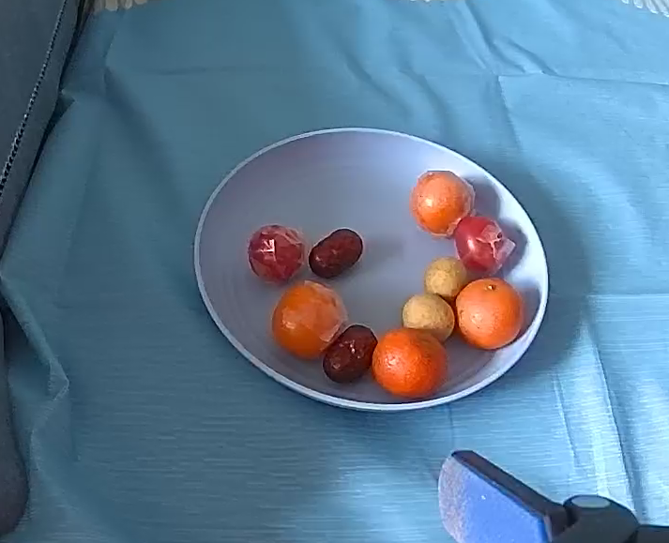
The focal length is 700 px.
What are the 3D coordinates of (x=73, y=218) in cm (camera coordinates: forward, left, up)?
(41.2, 16.1, 3.4)

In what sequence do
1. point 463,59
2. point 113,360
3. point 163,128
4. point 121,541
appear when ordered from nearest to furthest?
1. point 121,541
2. point 113,360
3. point 163,128
4. point 463,59

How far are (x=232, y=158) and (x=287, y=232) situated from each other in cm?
10.0

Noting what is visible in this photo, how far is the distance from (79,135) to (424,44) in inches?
11.30

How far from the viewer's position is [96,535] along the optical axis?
266 millimetres

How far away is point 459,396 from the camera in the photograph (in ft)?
1.080

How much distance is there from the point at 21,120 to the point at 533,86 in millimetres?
385

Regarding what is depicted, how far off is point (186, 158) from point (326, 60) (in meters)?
0.154

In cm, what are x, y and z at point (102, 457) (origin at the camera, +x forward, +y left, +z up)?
(31.4, 11.0, -9.0)

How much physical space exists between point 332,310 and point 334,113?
195 millimetres

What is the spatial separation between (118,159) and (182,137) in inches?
1.85

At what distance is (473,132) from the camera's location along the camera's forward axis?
1.627 feet

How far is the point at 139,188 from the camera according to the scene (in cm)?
43.4

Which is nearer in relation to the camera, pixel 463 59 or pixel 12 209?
pixel 12 209

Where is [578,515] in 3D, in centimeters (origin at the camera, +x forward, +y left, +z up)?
(10.0, -3.9, -3.7)

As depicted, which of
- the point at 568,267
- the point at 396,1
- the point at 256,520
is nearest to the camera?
the point at 256,520

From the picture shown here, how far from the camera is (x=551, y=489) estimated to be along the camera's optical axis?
0.330 metres

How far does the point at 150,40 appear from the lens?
0.545m

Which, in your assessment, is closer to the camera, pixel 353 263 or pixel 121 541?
pixel 121 541

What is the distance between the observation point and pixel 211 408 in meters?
0.340

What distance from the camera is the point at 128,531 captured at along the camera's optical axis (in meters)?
0.290

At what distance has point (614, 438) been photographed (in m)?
0.346

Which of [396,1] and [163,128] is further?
[396,1]
